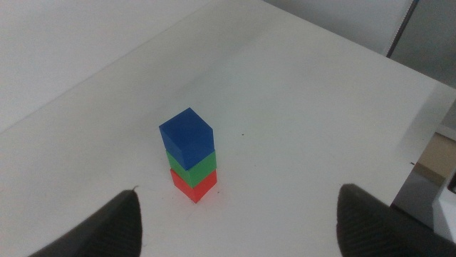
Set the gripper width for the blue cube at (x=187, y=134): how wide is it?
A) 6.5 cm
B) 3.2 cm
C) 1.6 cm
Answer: A
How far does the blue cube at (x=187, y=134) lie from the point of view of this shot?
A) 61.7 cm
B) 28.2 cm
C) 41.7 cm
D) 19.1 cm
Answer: C
